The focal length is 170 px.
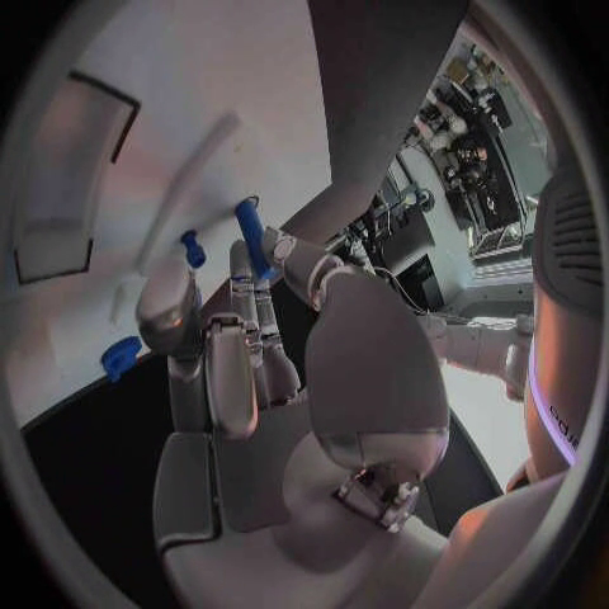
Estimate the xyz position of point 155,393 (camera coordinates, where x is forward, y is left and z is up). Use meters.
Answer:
(0.286, 0.330, -0.167)

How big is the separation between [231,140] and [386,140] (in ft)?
0.69

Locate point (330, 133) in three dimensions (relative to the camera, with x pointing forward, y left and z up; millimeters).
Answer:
(119, -27, 118)

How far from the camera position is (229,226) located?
13.5cm

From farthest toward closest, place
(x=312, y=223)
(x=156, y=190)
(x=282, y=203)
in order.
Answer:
(x=312, y=223) > (x=282, y=203) > (x=156, y=190)

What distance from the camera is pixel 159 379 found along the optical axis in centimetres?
30.5

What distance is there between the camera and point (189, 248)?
0.333 feet

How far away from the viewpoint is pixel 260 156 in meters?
0.10

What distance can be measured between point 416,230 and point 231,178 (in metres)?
1.57

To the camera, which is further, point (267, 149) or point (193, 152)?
point (267, 149)

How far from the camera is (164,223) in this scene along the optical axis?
3.16 inches

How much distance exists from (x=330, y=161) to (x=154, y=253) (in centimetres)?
18.0

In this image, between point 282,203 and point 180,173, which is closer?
point 180,173

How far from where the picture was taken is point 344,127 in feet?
0.39

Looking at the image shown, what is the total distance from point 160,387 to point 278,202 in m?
0.41

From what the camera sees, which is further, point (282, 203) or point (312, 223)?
point (312, 223)

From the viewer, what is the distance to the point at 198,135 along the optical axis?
5.7 cm

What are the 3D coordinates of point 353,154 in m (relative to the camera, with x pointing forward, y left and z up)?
(0.170, -0.065, 0.145)

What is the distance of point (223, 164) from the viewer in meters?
0.08

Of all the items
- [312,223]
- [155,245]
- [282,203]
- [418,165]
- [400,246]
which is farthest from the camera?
[418,165]

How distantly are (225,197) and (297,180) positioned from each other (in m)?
0.08

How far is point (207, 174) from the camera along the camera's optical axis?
0.254ft

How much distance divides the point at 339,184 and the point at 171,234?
22.7 cm
